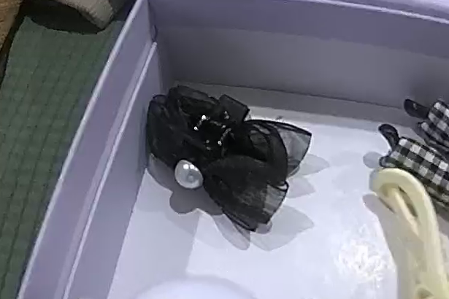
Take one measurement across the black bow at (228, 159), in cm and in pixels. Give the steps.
Actual span ≈ 6.5 cm
Opposite edges: (146, 122), (288, 186)
Span in the image = √((288 − 146)² + (186 − 122)²) = 156 px
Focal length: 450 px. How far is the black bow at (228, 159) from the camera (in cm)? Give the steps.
Distance from the camera = focal length × actual span ÷ span in the image = 450 × 6.5 ÷ 156 = 18.8 cm
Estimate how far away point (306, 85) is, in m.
0.199
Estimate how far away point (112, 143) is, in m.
0.168
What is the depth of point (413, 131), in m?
0.189
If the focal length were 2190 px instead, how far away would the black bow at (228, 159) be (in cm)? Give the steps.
Distance from the camera = focal length × actual span ÷ span in the image = 2190 × 6.5 ÷ 156 = 91.2 cm
